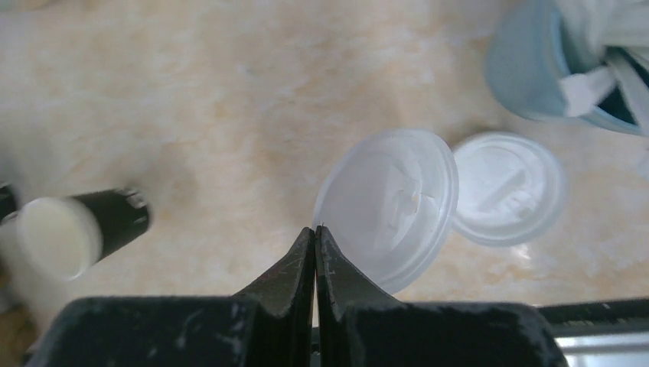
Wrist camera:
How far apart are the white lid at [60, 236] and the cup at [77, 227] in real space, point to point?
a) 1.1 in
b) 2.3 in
a)
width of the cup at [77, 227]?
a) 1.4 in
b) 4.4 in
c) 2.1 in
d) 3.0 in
d)
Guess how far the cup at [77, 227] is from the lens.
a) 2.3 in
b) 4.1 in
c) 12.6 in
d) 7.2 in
c)
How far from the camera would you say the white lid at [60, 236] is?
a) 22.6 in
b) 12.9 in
b)
